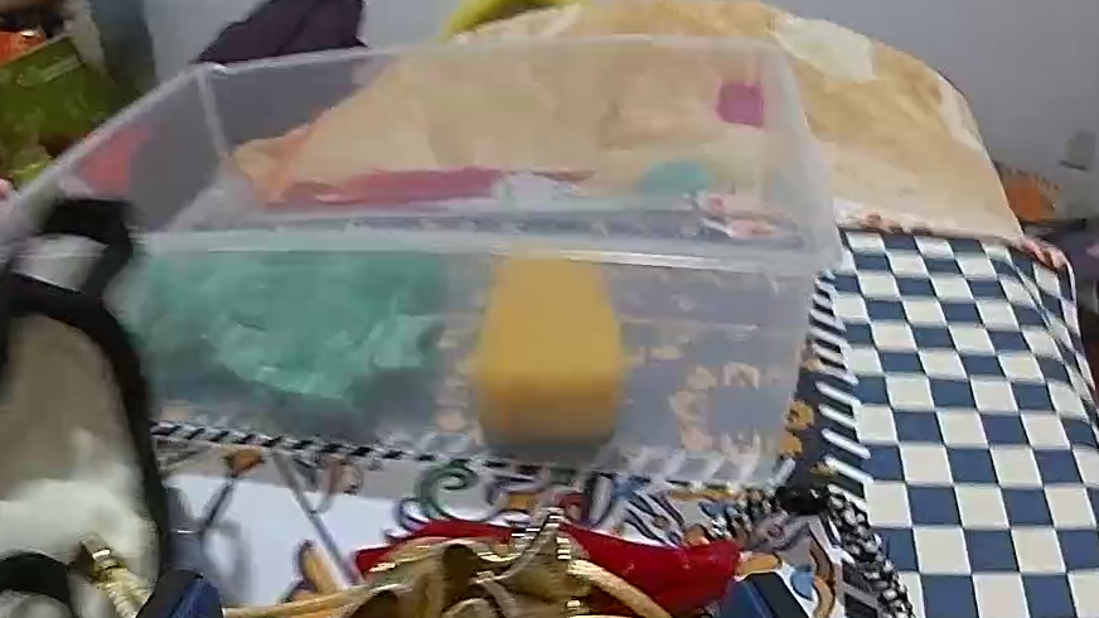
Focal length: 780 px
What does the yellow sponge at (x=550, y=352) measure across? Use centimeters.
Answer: About 3.5 centimeters.
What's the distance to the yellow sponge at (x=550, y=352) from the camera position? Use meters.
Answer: 0.182 meters or so.
